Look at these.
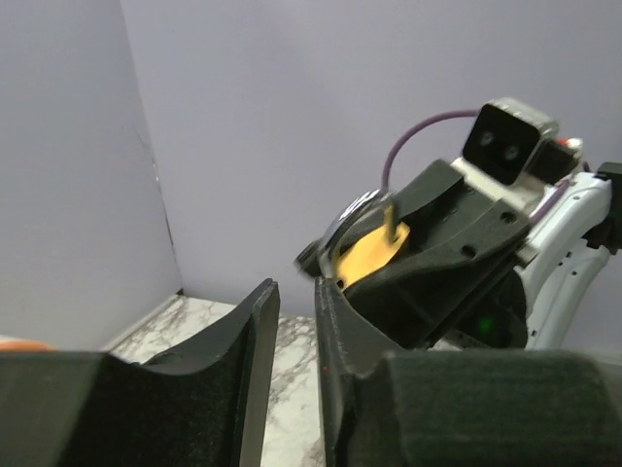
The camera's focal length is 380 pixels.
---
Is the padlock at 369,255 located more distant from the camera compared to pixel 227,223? No
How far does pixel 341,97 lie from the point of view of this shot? 72.2 centimeters
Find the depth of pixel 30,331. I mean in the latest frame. 68.5 centimeters
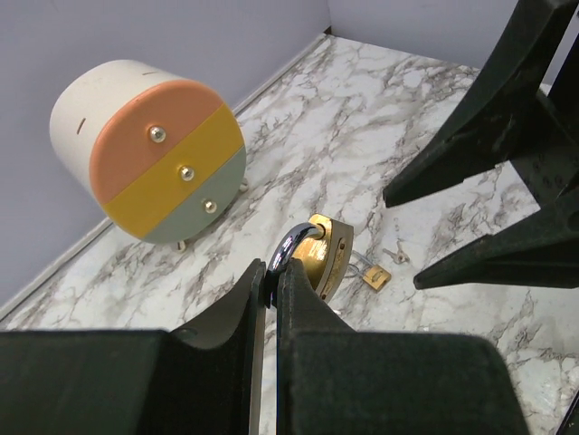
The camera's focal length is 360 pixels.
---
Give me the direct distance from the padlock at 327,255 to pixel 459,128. 9.4 centimeters
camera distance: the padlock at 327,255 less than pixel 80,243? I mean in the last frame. Yes
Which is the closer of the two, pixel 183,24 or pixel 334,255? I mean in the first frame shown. Pixel 334,255
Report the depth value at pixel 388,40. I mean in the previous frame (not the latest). 65.7 centimeters
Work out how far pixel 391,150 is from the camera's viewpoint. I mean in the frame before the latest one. 68.6 centimeters
